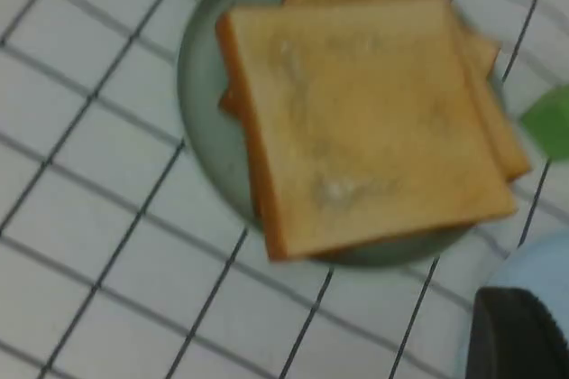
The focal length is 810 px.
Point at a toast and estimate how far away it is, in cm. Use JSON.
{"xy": [371, 158], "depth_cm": 37.6}
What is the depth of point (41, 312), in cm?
35.3
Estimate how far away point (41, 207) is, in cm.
36.7
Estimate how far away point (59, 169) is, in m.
0.375
